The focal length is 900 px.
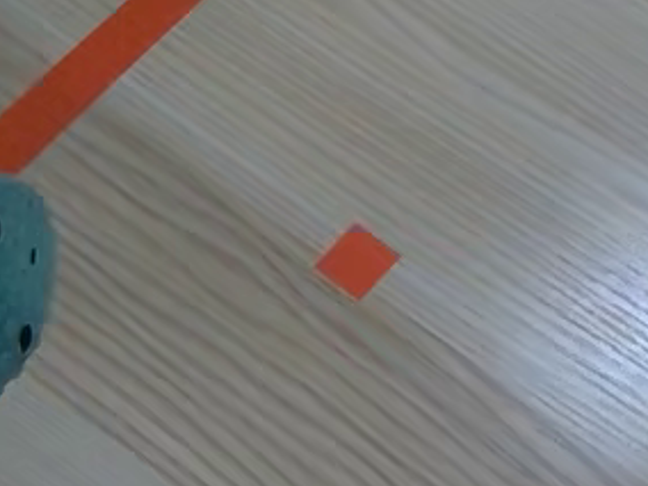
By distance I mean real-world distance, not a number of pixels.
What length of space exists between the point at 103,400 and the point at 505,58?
18.5 cm

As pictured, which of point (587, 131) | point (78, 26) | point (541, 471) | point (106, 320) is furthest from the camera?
point (78, 26)

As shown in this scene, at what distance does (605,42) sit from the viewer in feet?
1.112

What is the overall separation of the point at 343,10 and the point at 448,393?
0.508 feet

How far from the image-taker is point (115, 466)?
28.0 cm

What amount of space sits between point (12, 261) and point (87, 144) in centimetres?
22.0

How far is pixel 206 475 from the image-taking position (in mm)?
278

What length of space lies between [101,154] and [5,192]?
0.220 metres

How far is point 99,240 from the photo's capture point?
0.309 metres

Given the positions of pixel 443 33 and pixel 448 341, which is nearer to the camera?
pixel 448 341

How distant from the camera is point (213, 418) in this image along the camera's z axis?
285mm

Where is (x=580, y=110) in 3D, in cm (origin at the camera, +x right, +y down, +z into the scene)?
(9.6, -5.0, 32.6)

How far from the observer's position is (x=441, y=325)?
0.966 ft

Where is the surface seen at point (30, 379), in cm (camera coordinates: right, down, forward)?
(-8.6, 4.1, 29.1)

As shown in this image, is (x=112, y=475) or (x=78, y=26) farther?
(x=78, y=26)

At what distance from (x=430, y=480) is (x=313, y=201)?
10.1 cm

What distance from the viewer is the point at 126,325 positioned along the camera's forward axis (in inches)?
11.72

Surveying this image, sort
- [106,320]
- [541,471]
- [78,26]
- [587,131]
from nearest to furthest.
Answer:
[541,471] → [106,320] → [587,131] → [78,26]

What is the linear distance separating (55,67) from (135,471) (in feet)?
0.484

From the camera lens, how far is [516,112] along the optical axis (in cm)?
32.7

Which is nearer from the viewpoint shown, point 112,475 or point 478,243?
point 112,475

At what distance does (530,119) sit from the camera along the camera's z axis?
0.325 m

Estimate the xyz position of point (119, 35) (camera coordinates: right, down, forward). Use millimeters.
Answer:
(-74, -77, 343)
